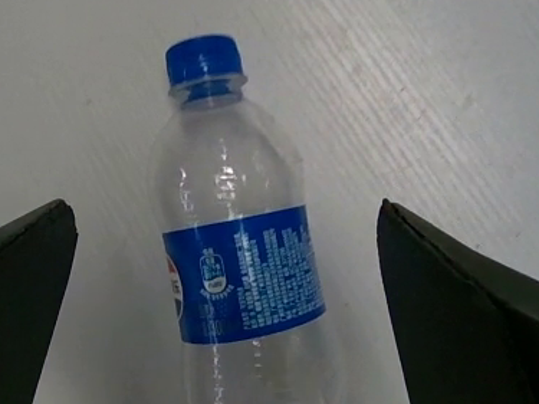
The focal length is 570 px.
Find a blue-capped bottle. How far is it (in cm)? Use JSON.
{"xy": [263, 378], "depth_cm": 19.6}
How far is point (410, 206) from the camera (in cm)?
24.5
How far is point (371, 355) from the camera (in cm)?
24.3
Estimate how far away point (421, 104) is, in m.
0.247
